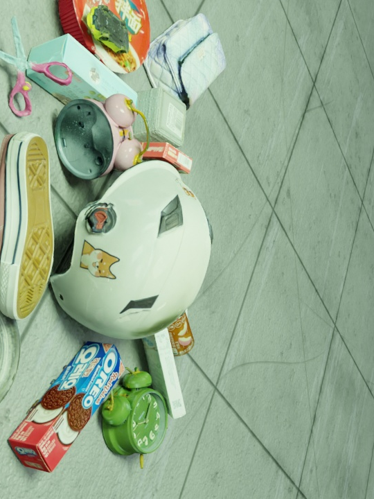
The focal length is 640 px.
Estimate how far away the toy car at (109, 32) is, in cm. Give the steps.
Endpoints: (87, 14), (128, 50)
Actual span ≈ 8.3 cm
Apparent span = sqrt((128 - 87)^2 + (50 - 14)^2) = 55 px
Depth = focal length * actual span / apparent span = 640 * 8.3 / 55 = 96.6 cm
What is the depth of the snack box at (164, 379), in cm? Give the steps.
Endpoints: (155, 333), (174, 419)
Actual span ≈ 14.9 cm
Apparent span = sqrt((174 - 155)^2 + (419 - 333)^2) = 88 px
Depth = focal length * actual span / apparent span = 640 * 14.9 / 88 = 108.4 cm
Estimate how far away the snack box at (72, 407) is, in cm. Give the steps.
Endpoints: (114, 345), (23, 465)
Actual span ≈ 21.8 cm
Apparent span = sqrt((114 - 23)^2 + (465 - 345)^2) = 151 px
Depth = focal length * actual span / apparent span = 640 * 21.8 / 151 = 92.4 cm
